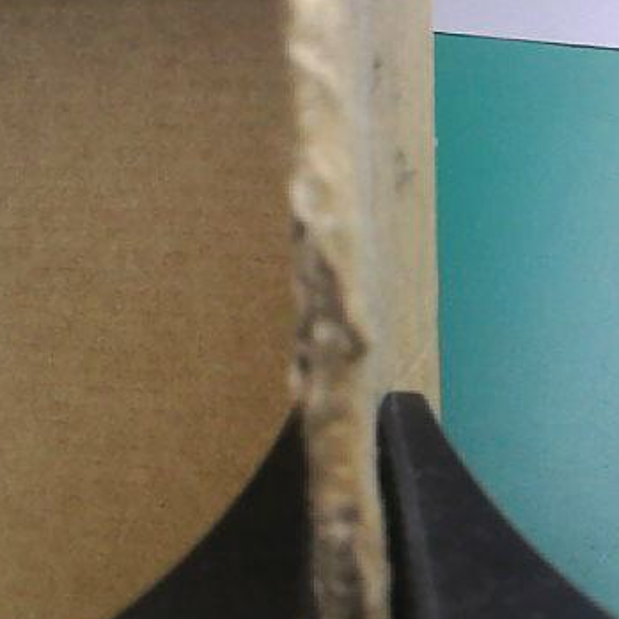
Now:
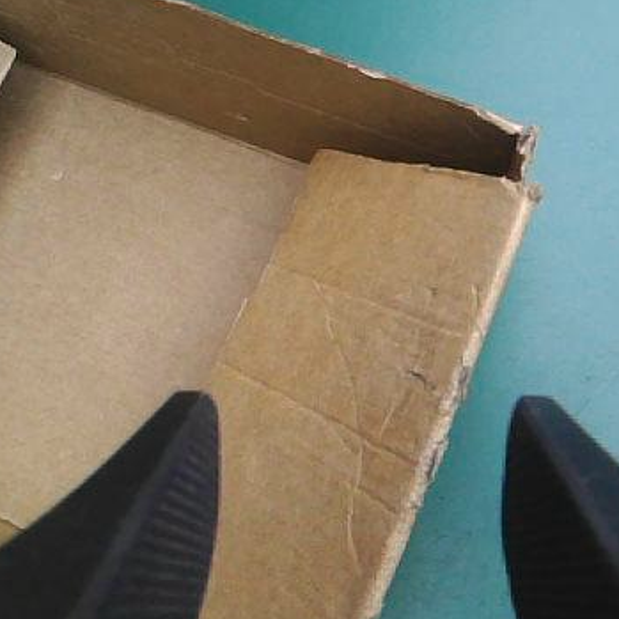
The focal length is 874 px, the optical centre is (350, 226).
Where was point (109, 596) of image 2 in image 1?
on the gripper
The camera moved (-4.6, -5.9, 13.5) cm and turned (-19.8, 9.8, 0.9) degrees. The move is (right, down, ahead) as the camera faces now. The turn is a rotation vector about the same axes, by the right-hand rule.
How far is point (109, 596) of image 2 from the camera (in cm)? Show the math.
In image 1: it moves with the camera, so can't triangulate
Depth: about 7.4 cm
